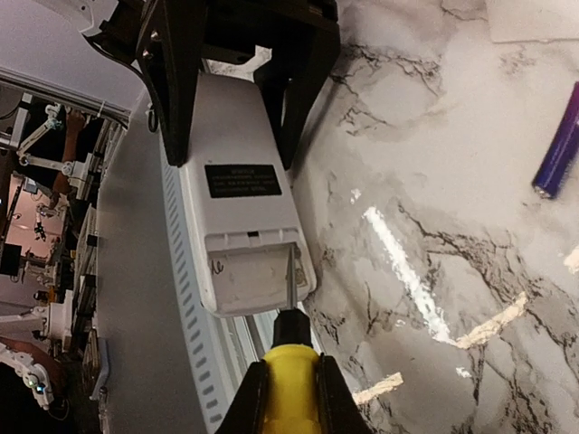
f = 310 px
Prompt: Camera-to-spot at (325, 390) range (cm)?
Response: 7.3

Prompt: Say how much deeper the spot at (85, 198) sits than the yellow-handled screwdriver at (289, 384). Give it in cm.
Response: 108.2

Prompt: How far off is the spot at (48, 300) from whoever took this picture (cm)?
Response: 258.4

